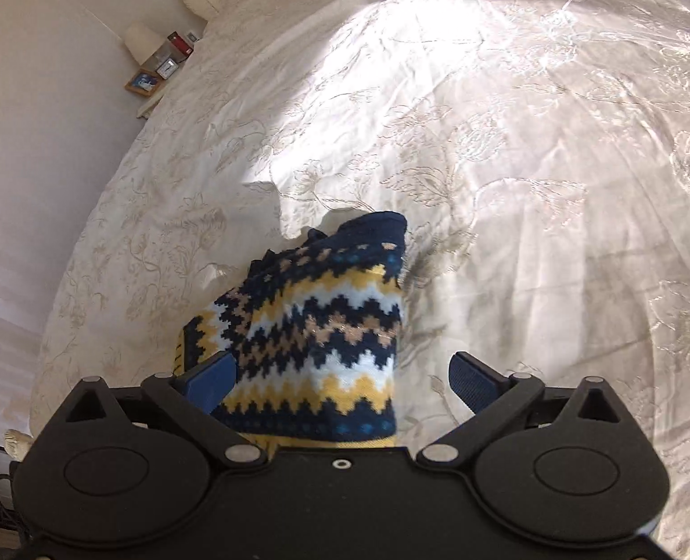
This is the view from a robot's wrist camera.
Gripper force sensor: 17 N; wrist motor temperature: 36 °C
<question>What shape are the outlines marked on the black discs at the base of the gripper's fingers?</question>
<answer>Oval</answer>
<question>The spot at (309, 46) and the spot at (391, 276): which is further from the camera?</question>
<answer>spot at (309, 46)</answer>
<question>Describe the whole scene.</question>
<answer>A black two-fingered gripper is held over a bed with a pale, shiny cover decorated with floral stitching. A knitted item with navy, yellow, white and tan zigzag bands lies on the cover near the fingers. Sunlight falls across the far part of the bed, and a few small items, including a picture frame, sit beside a pale wall at the top left.</answer>
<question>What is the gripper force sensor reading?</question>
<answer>17 N</answer>
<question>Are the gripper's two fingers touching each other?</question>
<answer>No, there is a wide gap between the two fingers.</answer>
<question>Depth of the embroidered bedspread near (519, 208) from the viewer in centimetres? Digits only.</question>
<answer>21.7</answer>
